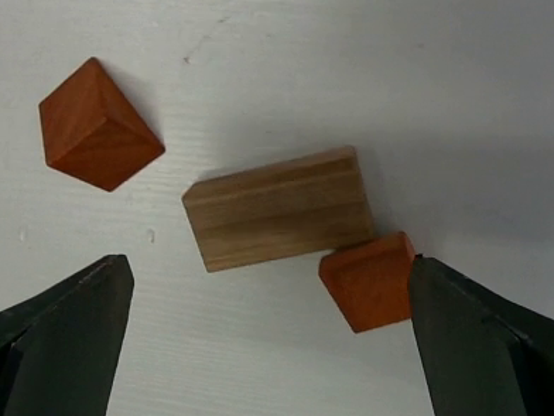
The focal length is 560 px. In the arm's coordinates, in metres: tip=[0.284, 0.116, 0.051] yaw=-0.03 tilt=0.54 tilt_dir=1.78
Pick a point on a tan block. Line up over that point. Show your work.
Tan block: pixel (274, 208)
Where the gripper would land: (284, 217)
Gap right in the picture ≈ -0.003 m
Gap up in the picture ≈ 0.003 m
Picture right, in the arm's axes = (cos(yaw), sin(yaw)) = (cos(-0.03), sin(-0.03)) = (1.000, -0.030)
Picture up, in the arm's axes = (-sin(yaw), cos(yaw)) = (0.030, 1.000)
Move = gap right × picture right + gap up × picture up = -0.003 × (1.000, -0.030) + 0.003 × (0.030, 1.000) = (-0.003, 0.003) m
New position = tip + move = (0.284, 0.116) + (-0.003, 0.003) = (0.281, 0.119) m
Length of the move = √((-0.003)² + 0.003²) = 0.004 m
Lined up before moving (within 0.02 m)? 0.004 < 0.02, so yes
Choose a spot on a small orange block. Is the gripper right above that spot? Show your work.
Small orange block: pixel (369, 282)
Where the gripper would land: (284, 217)
Gap right in the picture ≈ 0.029 m
Gap up in the picture ≈ -0.020 m
Picture right, in the arm's axes = (cos(yaw), sin(yaw)) = (cos(-0.03), sin(-0.03)) = (1.000, -0.030)
Picture up, in the arm's axes = (-sin(yaw), cos(yaw)) = (0.030, 1.000)
Move = gap right × picture right + gap up × picture up = 0.029 × (1.000, -0.030) + (-0.020) × (0.030, 1.000) = (0.028, -0.021) m
New position = tip + move = (0.284, 0.116) + (0.028, -0.021) = (0.312, 0.095) m
Length of the move = √(0.028² + (-0.021)²) = 0.035 m
Lined up (within 0.02 m)? 0.035 ≥ 0.02, so no
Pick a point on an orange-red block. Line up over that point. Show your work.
Orange-red block: pixel (99, 126)
Where the gripper would land: (284, 217)
Gap right in the picture ≈ -0.058 m
Gap up in the picture ≈ 0.030 m
Picture right, in the arm's axes = (cos(yaw), sin(yaw)) = (cos(-0.03), sin(-0.03)) = (1.000, -0.030)
Picture up, in the arm's axes = (-sin(yaw), cos(yaw)) = (0.030, 1.000)
Move = gap right × picture right + gap up × picture up = -0.058 × (1.000, -0.030) + 0.030 × (0.030, 1.000) = (-0.057, 0.032) m
New position = tip + move = (0.284, 0.116) + (-0.057, 0.032) = (0.227, 0.148) m
Length of the move = √((-0.057)² + 0.032²) = 0.065 m
Lined up before moving (within 0.02 m)? 0.065 ≥ 0.02, so no
